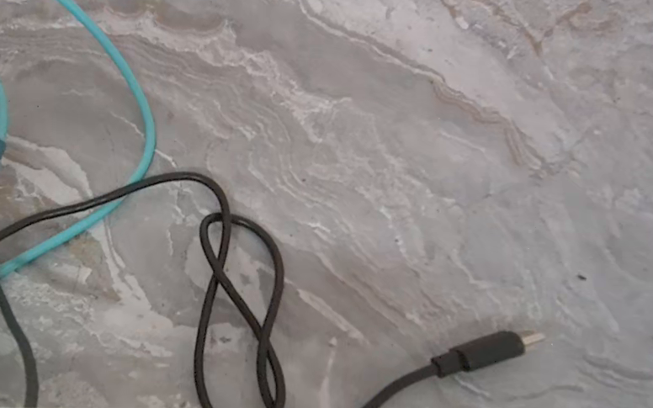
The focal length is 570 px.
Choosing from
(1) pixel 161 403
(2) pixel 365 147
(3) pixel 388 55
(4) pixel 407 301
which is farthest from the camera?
(3) pixel 388 55

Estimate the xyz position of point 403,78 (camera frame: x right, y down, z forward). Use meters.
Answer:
(0.024, -0.042, 0.230)

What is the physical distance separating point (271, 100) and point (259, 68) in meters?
0.015

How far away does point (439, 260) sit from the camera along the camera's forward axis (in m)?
0.197

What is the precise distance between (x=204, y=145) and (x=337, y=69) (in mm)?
58

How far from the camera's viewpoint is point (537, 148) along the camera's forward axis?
0.222 m

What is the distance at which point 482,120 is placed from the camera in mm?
225

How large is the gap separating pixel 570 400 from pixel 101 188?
0.508 feet

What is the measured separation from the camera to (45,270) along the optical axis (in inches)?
6.76

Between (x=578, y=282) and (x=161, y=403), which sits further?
(x=578, y=282)

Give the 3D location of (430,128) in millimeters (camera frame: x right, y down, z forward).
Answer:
(32, -24, 220)

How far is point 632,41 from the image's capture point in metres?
0.250

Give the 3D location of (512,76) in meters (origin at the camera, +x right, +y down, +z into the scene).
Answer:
(0.060, -0.042, 0.236)

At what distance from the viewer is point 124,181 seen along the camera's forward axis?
0.192 meters

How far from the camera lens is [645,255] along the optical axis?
20.8 centimetres

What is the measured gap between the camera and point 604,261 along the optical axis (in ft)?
0.673

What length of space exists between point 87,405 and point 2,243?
0.063 m

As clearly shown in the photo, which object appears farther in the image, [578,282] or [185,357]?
[578,282]

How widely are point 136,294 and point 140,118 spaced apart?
0.067 meters

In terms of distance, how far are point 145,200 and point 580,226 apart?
139mm

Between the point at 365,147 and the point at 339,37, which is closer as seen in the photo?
the point at 365,147

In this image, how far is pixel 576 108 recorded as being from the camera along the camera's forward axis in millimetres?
232

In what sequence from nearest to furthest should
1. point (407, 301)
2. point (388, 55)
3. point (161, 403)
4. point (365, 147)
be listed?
point (161, 403) → point (407, 301) → point (365, 147) → point (388, 55)
